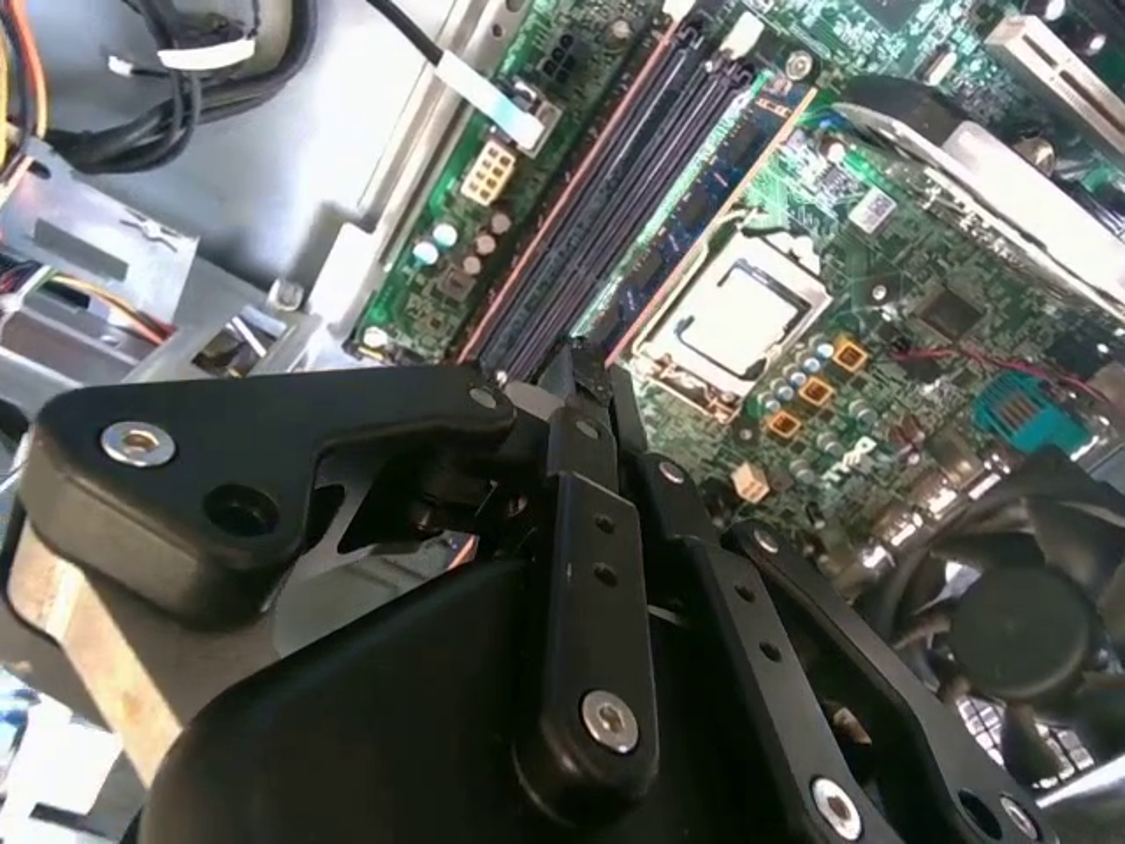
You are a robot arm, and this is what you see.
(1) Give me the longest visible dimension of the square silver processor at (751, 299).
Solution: 0.07 m
